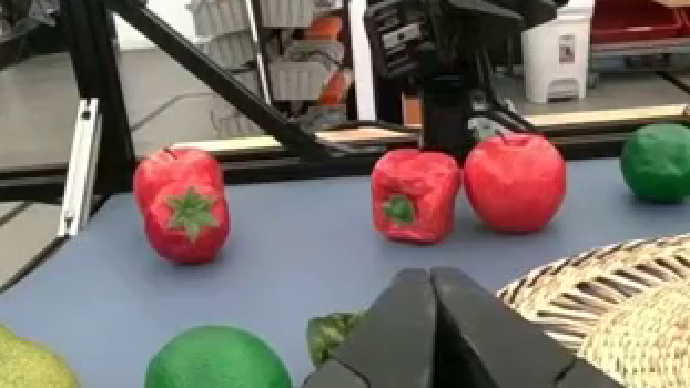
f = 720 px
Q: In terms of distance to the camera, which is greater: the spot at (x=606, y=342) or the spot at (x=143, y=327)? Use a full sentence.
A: Of the spot at (x=606, y=342) and the spot at (x=143, y=327), the one farther from the camera is the spot at (x=143, y=327).
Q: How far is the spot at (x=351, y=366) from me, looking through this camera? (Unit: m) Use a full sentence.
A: From the look of it, the spot at (x=351, y=366) is 0.072 m from the camera.
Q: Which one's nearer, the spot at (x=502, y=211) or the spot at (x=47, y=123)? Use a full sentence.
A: Looking at the spot at (x=502, y=211) and the spot at (x=47, y=123), the camera sits closer to the spot at (x=502, y=211).
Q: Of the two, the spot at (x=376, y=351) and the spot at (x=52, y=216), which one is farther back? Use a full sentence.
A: Given the spot at (x=376, y=351) and the spot at (x=52, y=216), the farther one from the lens is the spot at (x=52, y=216).
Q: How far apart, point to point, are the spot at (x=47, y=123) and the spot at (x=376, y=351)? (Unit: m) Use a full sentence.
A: The spot at (x=47, y=123) and the spot at (x=376, y=351) sit about 4.222 m from each other.
